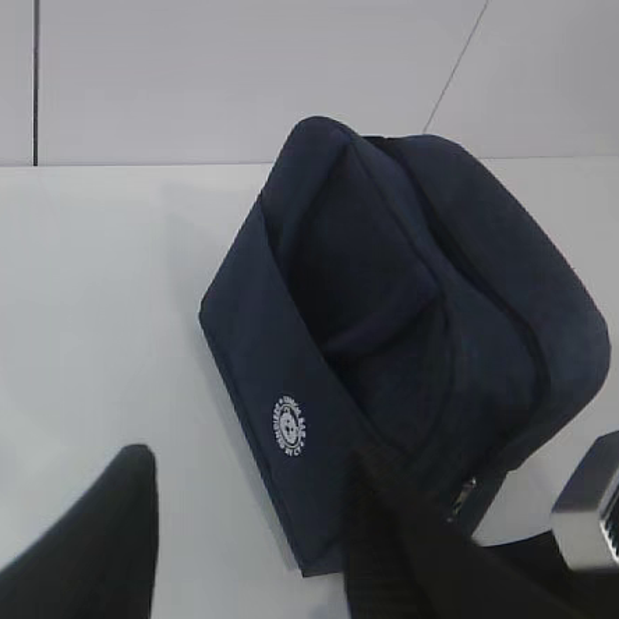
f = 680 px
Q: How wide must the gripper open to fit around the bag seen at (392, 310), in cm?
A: Just about 21.7 centimetres.
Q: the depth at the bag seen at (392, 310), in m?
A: Looks like 0.332 metres.
